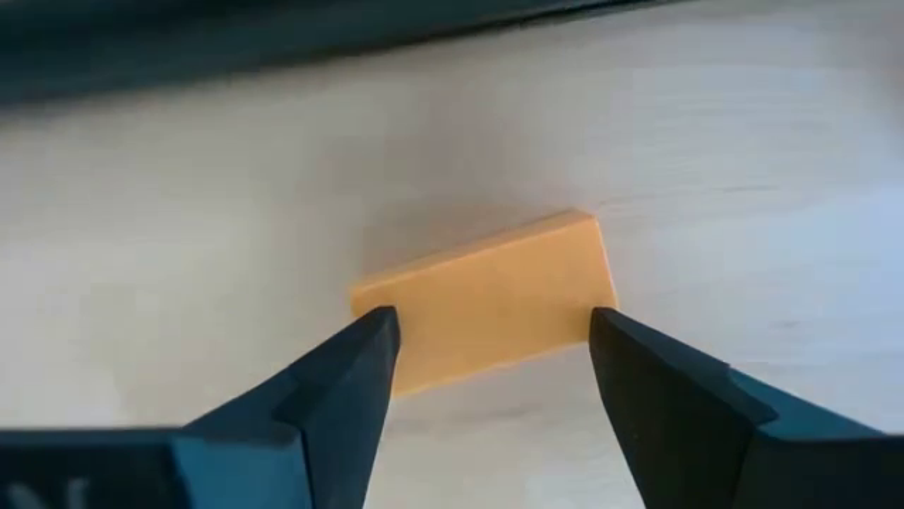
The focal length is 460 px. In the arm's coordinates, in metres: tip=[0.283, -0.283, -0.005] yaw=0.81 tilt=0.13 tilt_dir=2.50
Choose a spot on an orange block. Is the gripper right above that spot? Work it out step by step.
Orange block: at (486, 300)
Where the gripper would land: (496, 330)
Gap right in the image ≈ -0.003 m
Gap up in the image ≈ 0.010 m
Image right, in the arm's axes = (cos(yaw), sin(yaw)) = (cos(0.81), sin(0.81)) = (0.689, 0.724)
Image up, in the arm's axes = (-sin(yaw), cos(yaw)) = (-0.724, 0.689)
Move = gap right * image right + gap up * image up = -0.003 * (0.689, 0.724) + 0.010 * (-0.724, 0.689) = (-0.009, 0.005) m
Goal = tip + move = (0.283, -0.283) + (-0.009, 0.005) = (0.274, -0.278) m
Distance to move = sqrt((-0.009)^2 + 0.005^2) = 0.010 m
Lined up (within 0.02 m)? 0.010 < 0.02, so yes
